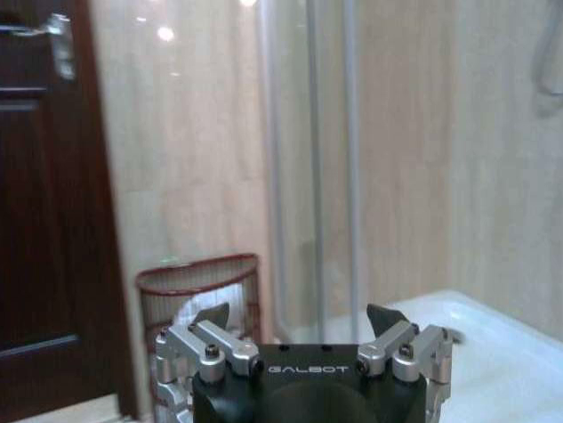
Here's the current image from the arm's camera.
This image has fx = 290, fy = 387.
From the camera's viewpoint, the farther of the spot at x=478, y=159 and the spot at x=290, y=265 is the spot at x=478, y=159.
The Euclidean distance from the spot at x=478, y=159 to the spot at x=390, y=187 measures 328 millimeters.
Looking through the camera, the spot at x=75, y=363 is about 989 millimeters away.
